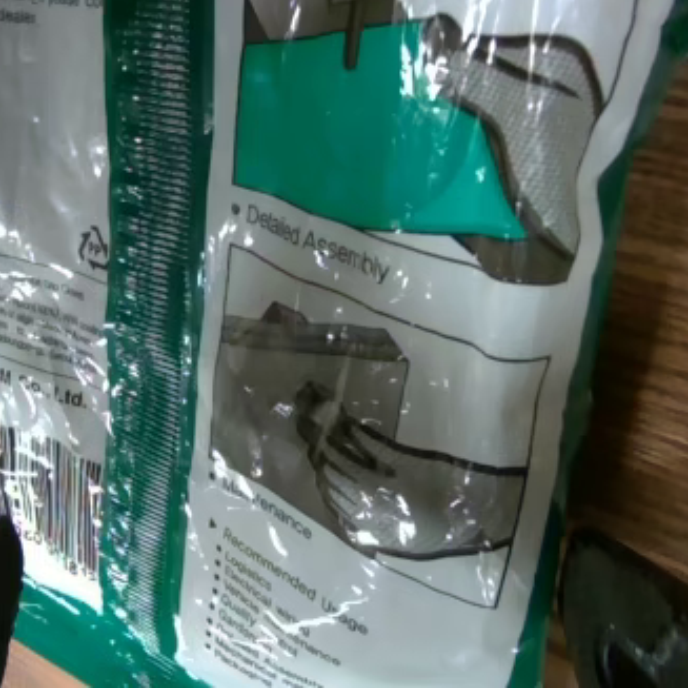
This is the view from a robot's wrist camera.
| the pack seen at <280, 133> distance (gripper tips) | 6 cm |
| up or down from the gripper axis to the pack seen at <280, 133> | up |
